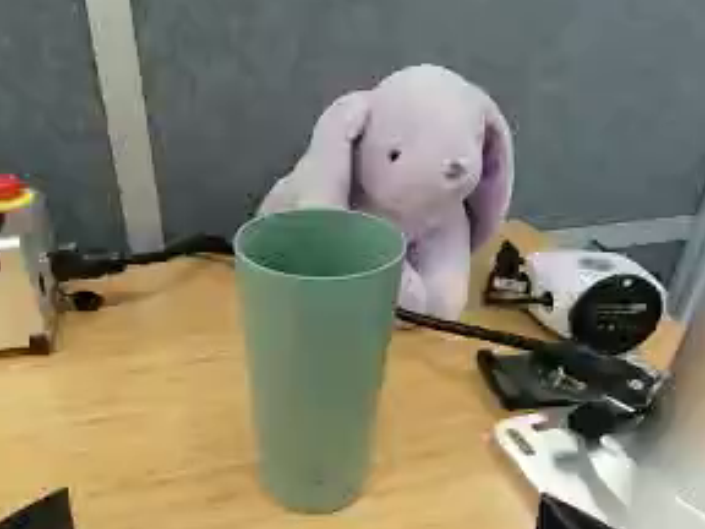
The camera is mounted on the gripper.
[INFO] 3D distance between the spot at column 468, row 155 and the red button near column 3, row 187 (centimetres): 39.8
